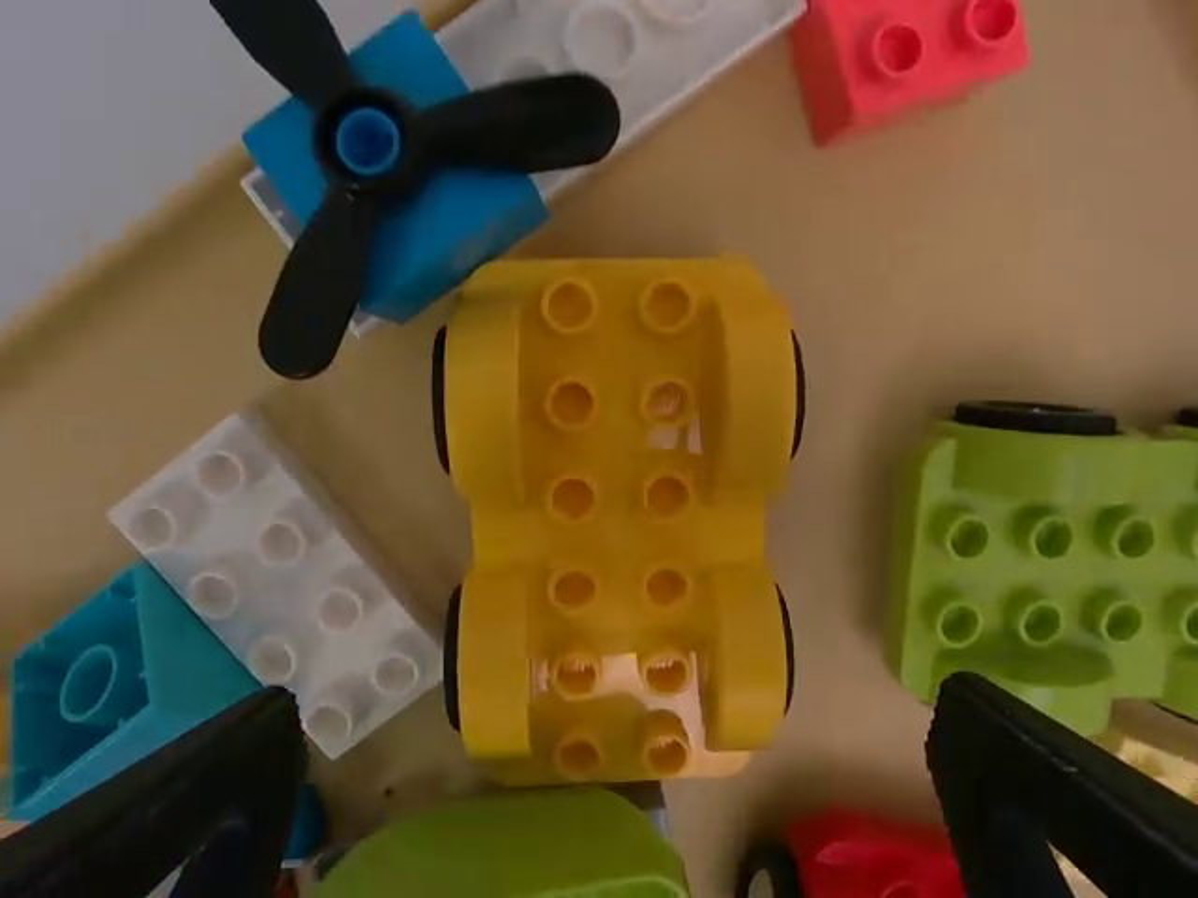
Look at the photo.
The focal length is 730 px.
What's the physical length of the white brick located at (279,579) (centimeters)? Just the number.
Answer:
6.5
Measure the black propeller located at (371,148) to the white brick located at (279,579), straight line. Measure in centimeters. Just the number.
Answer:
8.1
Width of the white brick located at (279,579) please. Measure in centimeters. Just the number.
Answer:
3.2
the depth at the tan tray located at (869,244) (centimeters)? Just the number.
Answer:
14.9
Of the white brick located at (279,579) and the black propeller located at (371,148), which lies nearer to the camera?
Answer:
black propeller
